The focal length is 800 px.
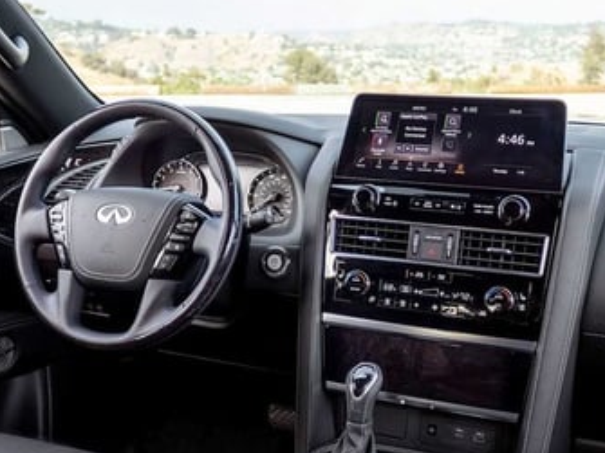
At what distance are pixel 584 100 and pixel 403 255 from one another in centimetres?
72

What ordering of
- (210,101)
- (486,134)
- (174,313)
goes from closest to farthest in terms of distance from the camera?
(174,313) → (486,134) → (210,101)

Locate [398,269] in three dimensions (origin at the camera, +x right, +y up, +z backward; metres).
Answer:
(0.27, -0.12, -2.26)

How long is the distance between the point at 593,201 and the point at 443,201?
388 millimetres

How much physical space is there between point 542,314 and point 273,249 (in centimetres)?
84

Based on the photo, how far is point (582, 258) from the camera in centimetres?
209

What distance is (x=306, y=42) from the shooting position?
302 centimetres

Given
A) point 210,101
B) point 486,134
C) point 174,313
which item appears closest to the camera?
point 174,313

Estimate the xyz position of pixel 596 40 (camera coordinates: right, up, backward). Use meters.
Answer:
(0.94, 0.59, -2.57)

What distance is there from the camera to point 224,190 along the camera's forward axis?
1928mm

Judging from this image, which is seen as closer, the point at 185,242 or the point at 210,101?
the point at 185,242

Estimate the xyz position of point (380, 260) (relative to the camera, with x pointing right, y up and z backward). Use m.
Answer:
(0.22, -0.10, -2.27)

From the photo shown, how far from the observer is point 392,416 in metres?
2.39

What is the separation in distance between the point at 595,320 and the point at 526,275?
0.27 metres

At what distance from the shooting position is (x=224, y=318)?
263 centimetres

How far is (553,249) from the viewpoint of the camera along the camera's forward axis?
210 cm

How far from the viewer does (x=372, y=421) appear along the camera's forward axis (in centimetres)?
228

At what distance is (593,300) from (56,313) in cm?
143

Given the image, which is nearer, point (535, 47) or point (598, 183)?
point (598, 183)

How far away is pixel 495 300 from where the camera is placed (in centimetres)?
215

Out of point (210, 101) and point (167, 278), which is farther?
point (210, 101)

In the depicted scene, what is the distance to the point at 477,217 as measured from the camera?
2.15m

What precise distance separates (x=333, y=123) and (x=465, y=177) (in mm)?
796
